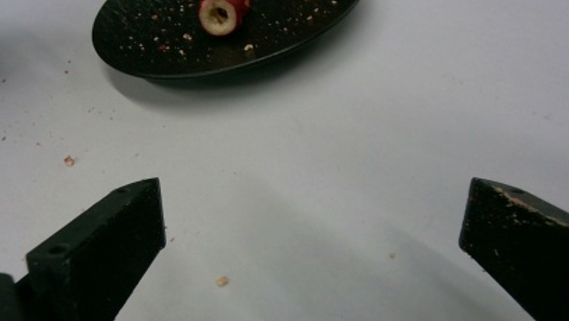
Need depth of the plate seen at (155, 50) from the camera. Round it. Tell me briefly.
21 cm.
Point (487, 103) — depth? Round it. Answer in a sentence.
It's 15 cm away.
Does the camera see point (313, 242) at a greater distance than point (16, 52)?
No.
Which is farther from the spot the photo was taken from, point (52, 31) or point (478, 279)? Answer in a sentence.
Point (52, 31) is more distant.
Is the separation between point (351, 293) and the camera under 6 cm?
No.
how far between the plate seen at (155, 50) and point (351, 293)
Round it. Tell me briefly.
Just about 19 cm.
